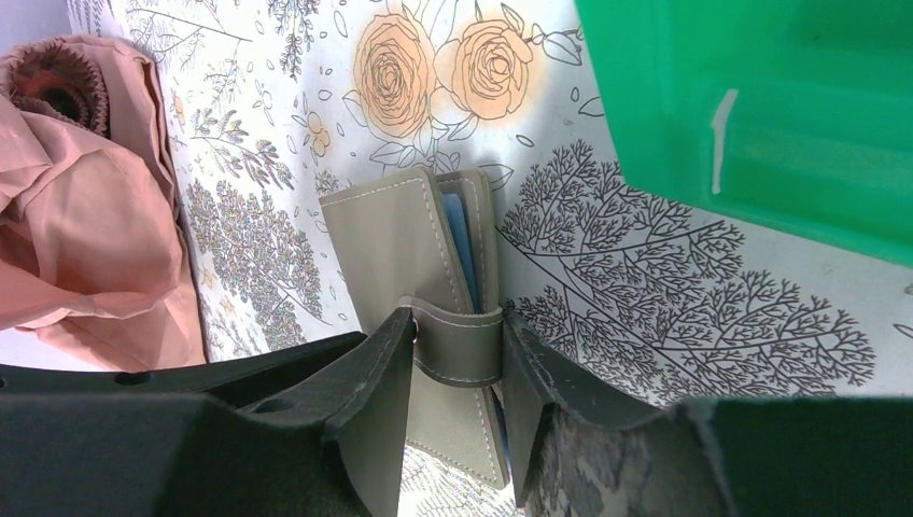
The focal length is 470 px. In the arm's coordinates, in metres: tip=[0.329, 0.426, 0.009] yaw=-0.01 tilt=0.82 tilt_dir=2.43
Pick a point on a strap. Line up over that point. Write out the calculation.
Strap: pixel (458, 345)
Going straight down, the gripper lands at: (458, 321)
Error right in the picture ~ 0.009 m
Error up in the picture ~ -0.001 m
Picture right, in the arm's axes = (cos(yaw), sin(yaw)) = (cos(-0.01), sin(-0.01)) = (1.000, -0.010)
Picture up, in the arm's axes = (-sin(yaw), cos(yaw)) = (0.010, 1.000)
Move = error right * picture right + error up * picture up = 0.009 * (1.000, -0.010) + (-0.001) * (0.010, 1.000) = (0.009, -0.001) m
Target = tip + move = (0.329, 0.426) + (0.009, -0.001) = (0.338, 0.425) m
Length of the move = sqrt(0.009**2 + (-0.001)**2) = 0.009 m
Already lined up (within 0.02 m)? 0.009 < 0.02, so yes
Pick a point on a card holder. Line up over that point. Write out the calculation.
Card holder: pixel (384, 215)
Going straight down, the gripper lands at: (458, 321)
Error right in the picture ~ -0.027 m
Error up in the picture ~ 0.031 m
Picture right, in the arm's axes = (cos(yaw), sin(yaw)) = (cos(-0.01), sin(-0.01)) = (1.000, -0.010)
Picture up, in the arm's axes = (-sin(yaw), cos(yaw)) = (0.010, 1.000)
Move = error right * picture right + error up * picture up = -0.027 * (1.000, -0.010) + 0.031 * (0.010, 1.000) = (-0.027, 0.031) m
Target = tip + move = (0.329, 0.426) + (-0.027, 0.031) = (0.302, 0.457) m
Length of the move = sqrt((-0.027)**2 + 0.031**2) = 0.041 m
Already lined up (within 0.02 m)? 0.041 >= 0.02, so no
